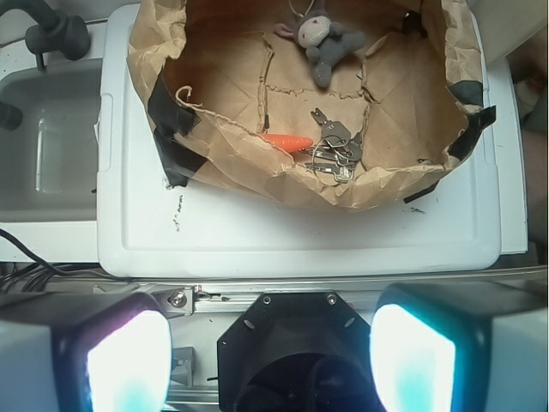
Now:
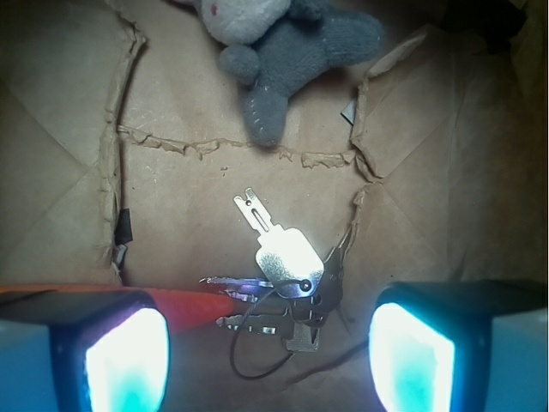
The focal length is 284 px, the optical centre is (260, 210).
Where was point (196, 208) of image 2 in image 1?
[294, 115]
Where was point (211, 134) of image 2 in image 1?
[300, 86]
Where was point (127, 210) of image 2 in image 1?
[267, 115]
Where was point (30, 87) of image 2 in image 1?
[230, 70]
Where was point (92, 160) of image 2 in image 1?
[254, 96]
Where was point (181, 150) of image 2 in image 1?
[288, 92]
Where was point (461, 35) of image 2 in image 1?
[410, 34]
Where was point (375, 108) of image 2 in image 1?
[372, 71]
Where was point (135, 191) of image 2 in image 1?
[270, 108]
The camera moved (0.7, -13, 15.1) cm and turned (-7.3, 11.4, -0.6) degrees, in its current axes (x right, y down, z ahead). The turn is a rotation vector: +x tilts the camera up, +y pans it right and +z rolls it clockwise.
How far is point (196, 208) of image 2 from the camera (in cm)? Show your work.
Same point in image 1: (294, 115)
Lens distortion: small
Corrected for the turn = (294, 115) rotated by (7.3, -11.4, 0.6) degrees = (239, 73)
Parallax in y = 73 - 208 = -135 px
Pixels from centre = 73 - 210 = -137 px
Depth = (focal length * move down - pixels from centre * move ahead) / parallax = (284 * (-13) - (-137) * 15.1) / (-135) = (-3692 - (-2068.7)) / (-135) = -1623.3 / (-135) = 12.0 cm
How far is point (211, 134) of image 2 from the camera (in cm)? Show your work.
Same point in image 1: (300, 86)
Lens distortion: small
Corrected for the turn = (300, 86) rotated by (7.3, -11.4, 0.6) degrees = (245, 42)
Parallax in y = 42 - 134 = -92 px
Pixels from centre = 42 - 210 = -168 px
Depth = (focal length * move down - pixels from centre * move ahead) / parallax = (284 * (-13) - (-168) * 15.1) / (-92) = (-3692 - (-2536.8)) / (-92) = -1155.2 / (-92) = 12.6 cm
